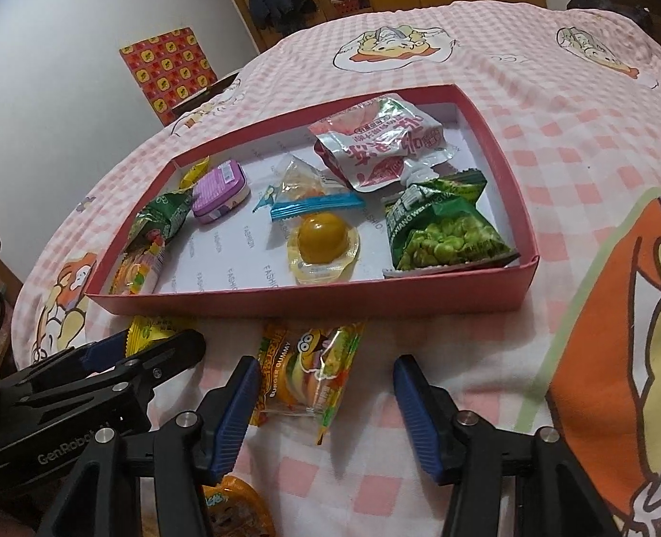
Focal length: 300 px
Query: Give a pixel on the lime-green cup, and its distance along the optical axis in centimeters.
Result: No lime-green cup in view.
Query: Can you tell how far the orange jelly cup is from the camera?
Result: 7.9 cm.
